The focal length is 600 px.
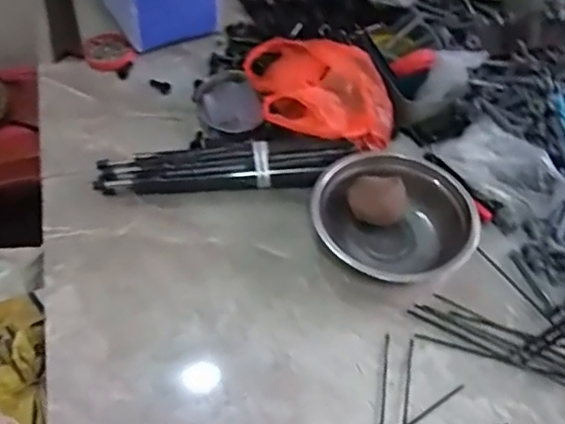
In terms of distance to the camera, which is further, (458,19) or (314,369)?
(458,19)

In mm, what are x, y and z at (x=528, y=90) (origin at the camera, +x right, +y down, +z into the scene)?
(366, -180, 886)

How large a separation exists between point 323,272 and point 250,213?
134 mm

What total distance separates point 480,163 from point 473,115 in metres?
0.100

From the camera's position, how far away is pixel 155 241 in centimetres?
78.4

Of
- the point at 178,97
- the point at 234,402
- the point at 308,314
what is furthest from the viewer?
the point at 178,97

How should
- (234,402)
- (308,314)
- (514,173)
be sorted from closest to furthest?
(234,402), (308,314), (514,173)

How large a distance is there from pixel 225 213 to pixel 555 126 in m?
0.484

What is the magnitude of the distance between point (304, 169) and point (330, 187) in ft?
0.170

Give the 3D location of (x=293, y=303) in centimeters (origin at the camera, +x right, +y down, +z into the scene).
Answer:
(1.4, 11.1, 72.4)

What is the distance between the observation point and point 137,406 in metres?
0.641

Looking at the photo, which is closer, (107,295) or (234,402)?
(234,402)

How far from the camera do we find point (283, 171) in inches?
32.28

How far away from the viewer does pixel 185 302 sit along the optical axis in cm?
72.2

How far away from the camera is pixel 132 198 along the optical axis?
0.820 metres

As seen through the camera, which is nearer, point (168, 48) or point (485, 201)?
point (485, 201)

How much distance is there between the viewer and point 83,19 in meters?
1.181

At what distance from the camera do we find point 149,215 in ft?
2.651

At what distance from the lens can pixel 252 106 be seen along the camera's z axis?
0.935 m

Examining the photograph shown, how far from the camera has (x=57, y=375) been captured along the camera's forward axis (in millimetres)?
657

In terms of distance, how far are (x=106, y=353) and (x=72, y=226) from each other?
193 mm

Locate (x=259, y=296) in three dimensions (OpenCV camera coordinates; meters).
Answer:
(-0.028, 0.102, 0.725)

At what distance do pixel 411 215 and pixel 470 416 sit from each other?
264 mm
